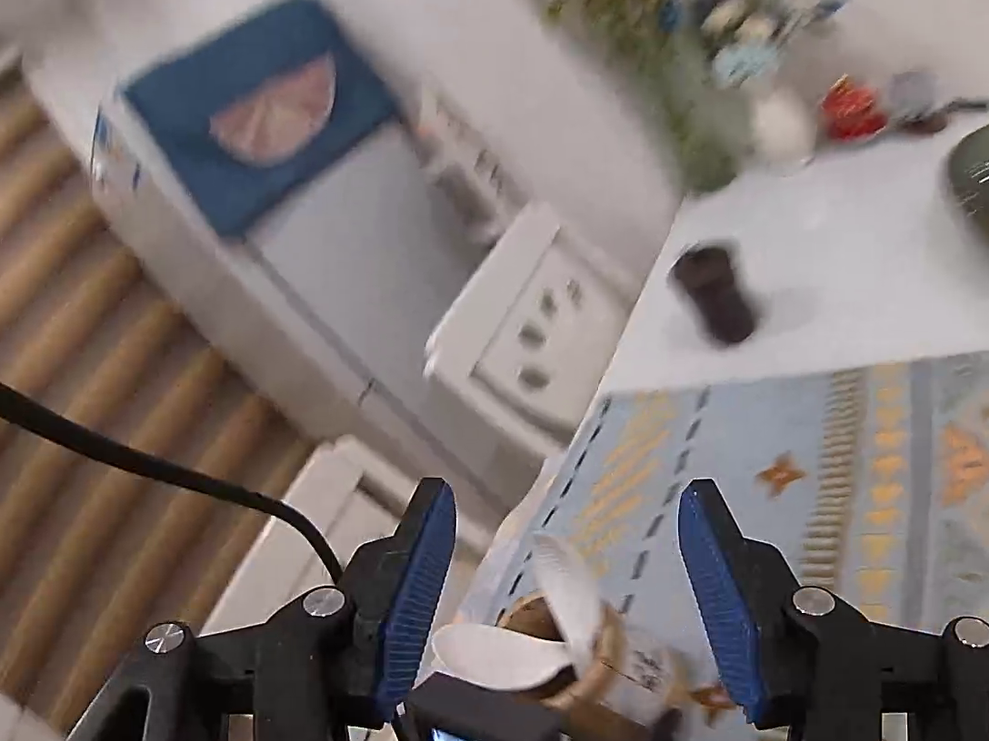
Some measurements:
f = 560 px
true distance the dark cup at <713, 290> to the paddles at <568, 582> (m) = 0.353
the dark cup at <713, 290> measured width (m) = 0.058
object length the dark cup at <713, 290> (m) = 0.116
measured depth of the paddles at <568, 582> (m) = 0.289
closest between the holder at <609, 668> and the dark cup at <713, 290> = holder
